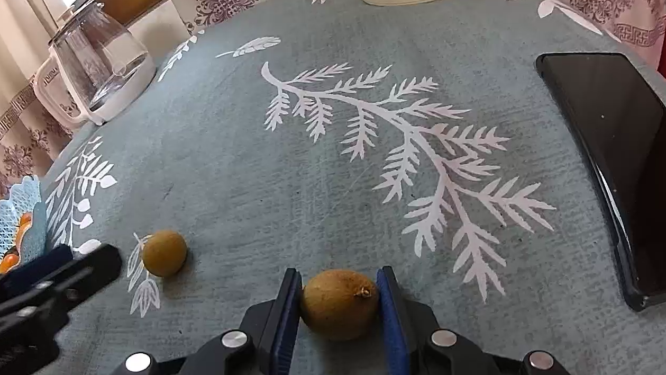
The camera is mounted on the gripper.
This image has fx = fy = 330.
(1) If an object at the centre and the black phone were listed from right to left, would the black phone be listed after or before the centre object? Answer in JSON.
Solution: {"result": "before"}
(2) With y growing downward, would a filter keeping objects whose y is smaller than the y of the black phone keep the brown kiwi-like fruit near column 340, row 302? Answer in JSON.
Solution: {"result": "no"}
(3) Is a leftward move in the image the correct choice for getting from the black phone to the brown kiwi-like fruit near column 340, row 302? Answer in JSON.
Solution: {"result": "yes"}
